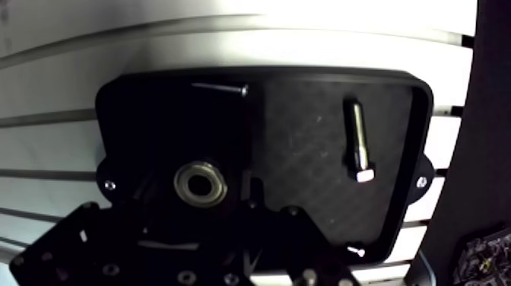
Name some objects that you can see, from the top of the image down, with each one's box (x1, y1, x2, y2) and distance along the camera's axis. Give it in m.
- black plastic tray: [97, 67, 433, 264], 0.170 m
- metal bolt: [192, 83, 249, 97], 0.157 m
- metal bolt: [349, 101, 375, 183], 0.166 m
- metal screw: [416, 176, 428, 189], 0.180 m
- metal screw: [102, 264, 120, 276], 0.081 m

